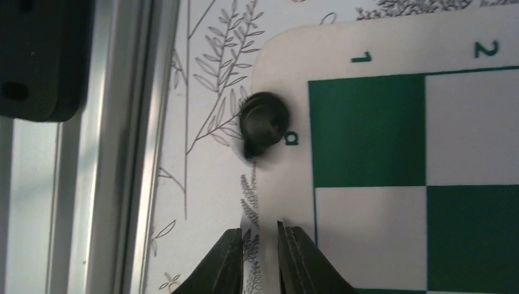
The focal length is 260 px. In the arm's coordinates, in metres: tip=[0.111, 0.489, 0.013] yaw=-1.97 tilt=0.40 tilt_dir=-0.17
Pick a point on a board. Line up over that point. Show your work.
Board: at (392, 177)
Spot straight below the gripper: (266, 239)
Offset right in the picture ~ 0.043 m
Offset up in the picture ~ 0.024 m
Picture right, in the arm's axes = (cos(yaw), sin(yaw)) = (cos(-1.97), sin(-1.97)) = (-0.389, -0.921)
Picture up, in the arm's axes = (-sin(yaw), cos(yaw)) = (0.921, -0.389)
Move = offset right * picture right + offset up * picture up = 0.043 * (-0.389, -0.921) + 0.024 * (0.921, -0.389) = (0.005, -0.049) m
New position = tip + move = (0.111, 0.489) + (0.005, -0.049) = (0.116, 0.440) m
Distance to move = sqrt(0.005**2 + (-0.049)**2) = 0.049 m
Lined up already (within 0.02 m)? 0.049 >= 0.02, so no
